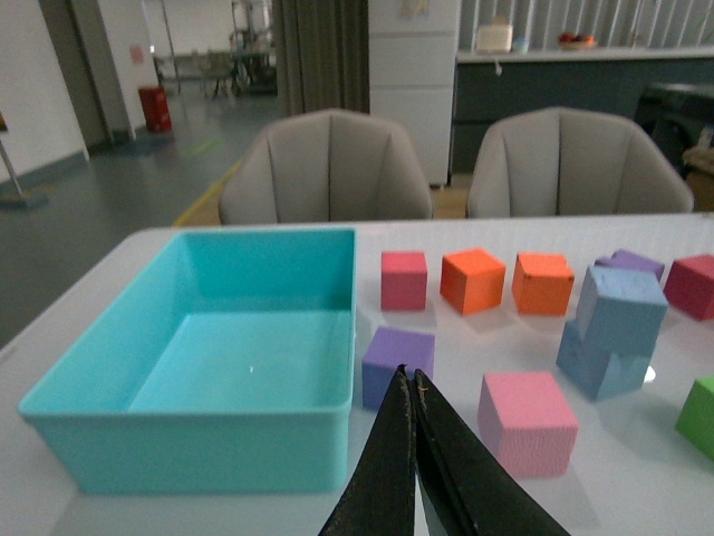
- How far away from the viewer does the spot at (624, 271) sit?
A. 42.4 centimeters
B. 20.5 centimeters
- A.
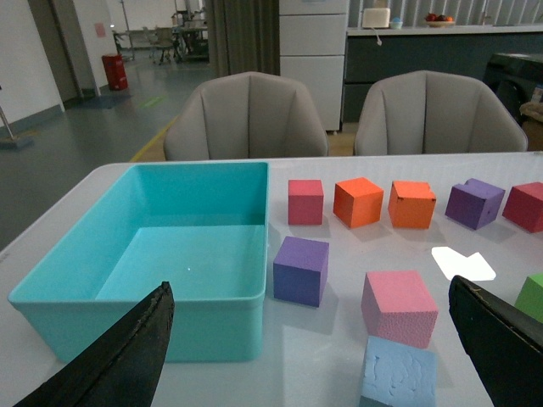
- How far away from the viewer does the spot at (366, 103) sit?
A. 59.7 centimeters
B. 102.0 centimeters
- B.
